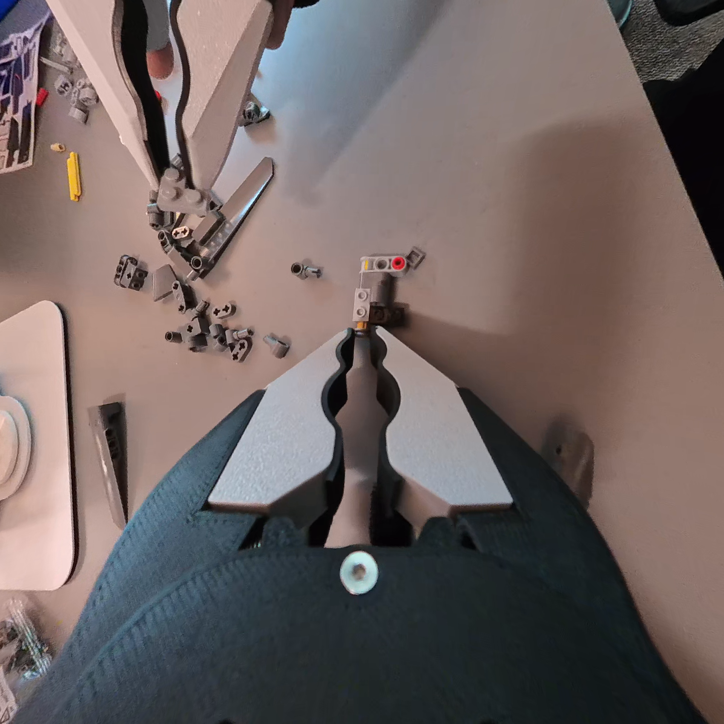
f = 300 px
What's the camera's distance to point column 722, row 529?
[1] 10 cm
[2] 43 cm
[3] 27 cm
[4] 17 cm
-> [1]
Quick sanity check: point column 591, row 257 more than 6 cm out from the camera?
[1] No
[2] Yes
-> [2]
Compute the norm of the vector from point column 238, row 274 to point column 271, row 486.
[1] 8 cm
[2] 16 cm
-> [2]
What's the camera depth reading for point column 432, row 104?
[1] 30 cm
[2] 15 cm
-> [2]
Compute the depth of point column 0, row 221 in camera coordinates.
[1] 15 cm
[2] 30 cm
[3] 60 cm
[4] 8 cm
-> [2]
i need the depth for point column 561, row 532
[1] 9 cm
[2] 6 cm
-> [2]
